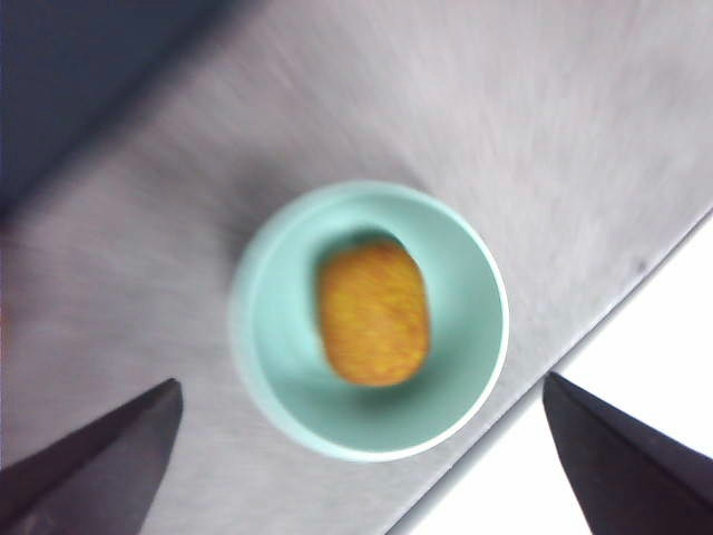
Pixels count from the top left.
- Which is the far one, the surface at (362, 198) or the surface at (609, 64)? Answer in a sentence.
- Comparing how far the surface at (362, 198) and the surface at (609, 64) are from the camera, the farther is the surface at (609, 64).
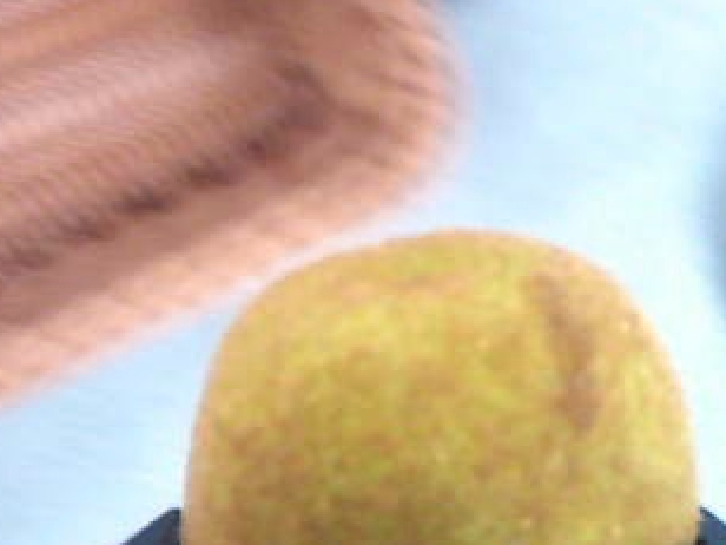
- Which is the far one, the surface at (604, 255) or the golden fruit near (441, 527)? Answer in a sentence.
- Comparing how far the surface at (604, 255) and the golden fruit near (441, 527) are from the camera, the farther is the surface at (604, 255).
